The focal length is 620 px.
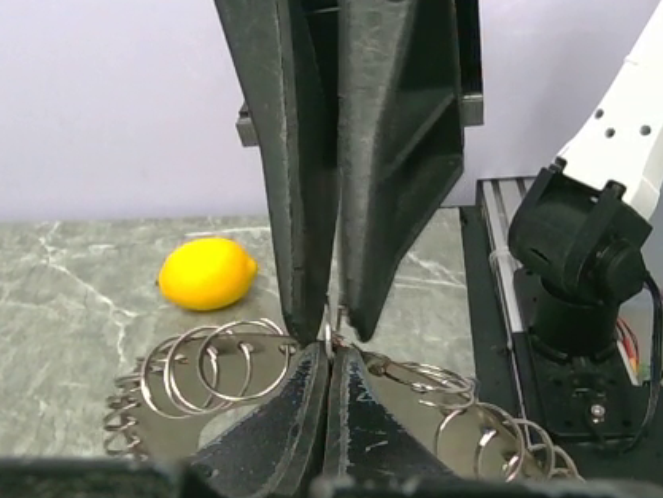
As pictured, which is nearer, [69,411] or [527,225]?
[527,225]

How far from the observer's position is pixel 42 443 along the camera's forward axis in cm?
48.0

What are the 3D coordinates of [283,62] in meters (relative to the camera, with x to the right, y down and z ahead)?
(-0.011, -0.042, 0.143)

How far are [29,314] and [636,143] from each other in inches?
22.11

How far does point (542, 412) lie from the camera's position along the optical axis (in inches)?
17.16

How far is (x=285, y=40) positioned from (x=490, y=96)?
0.59 metres

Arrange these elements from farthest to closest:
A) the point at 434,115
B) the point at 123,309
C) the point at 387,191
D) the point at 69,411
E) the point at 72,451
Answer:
the point at 123,309 → the point at 69,411 → the point at 72,451 → the point at 434,115 → the point at 387,191

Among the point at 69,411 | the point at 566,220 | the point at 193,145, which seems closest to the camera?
the point at 566,220

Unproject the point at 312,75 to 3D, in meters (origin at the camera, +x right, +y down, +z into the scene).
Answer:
(-0.004, -0.042, 0.156)

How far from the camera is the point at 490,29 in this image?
653 mm

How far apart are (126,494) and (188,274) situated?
551mm

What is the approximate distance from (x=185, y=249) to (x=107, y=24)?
28.1cm

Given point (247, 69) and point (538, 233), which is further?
point (538, 233)

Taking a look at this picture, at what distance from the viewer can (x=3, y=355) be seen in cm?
57.4

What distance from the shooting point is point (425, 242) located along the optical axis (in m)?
0.66

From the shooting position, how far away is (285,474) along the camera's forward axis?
0.07 metres

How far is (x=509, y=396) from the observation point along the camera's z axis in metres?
0.47

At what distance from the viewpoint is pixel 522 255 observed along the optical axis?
17.20 inches

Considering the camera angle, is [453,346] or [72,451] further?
[453,346]

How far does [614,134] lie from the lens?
1.330 feet

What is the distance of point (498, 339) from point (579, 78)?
32.6 centimetres

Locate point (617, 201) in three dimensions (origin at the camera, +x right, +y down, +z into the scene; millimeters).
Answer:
(182, -30, 389)

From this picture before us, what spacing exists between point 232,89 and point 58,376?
359mm
